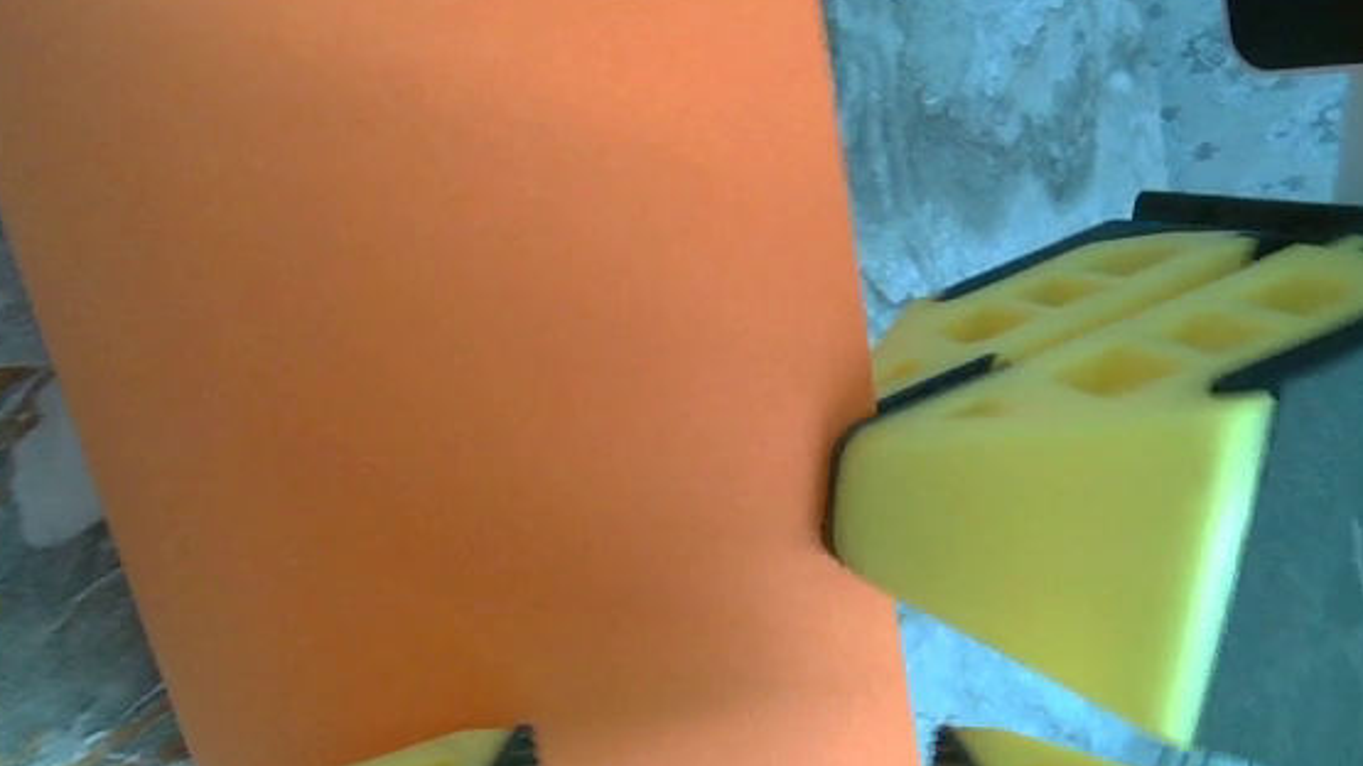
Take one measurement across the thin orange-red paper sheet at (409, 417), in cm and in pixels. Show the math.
Actual span: about 7.2 cm
Endpoints: (91, 459), (863, 359)
Span in pixels = sqrt((863 - 91)^2 + (459 - 359)^2) = 778 px
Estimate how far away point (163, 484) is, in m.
0.084
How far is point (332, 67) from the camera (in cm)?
7.8
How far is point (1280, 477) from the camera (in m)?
0.085
